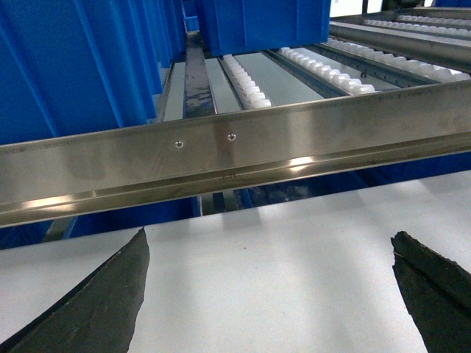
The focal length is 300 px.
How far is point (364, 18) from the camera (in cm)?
121.3
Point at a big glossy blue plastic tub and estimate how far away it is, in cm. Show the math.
Location: (234, 26)
Endpoints: (200, 27), (328, 27)
Apparent span = 328 - 200 = 128 px
Actual span ~ 32.9 cm
Depth = focal length * actual span / apparent span = 300 * 32.9 / 128 = 77.1 cm
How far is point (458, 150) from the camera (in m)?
0.377
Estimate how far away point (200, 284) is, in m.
0.351
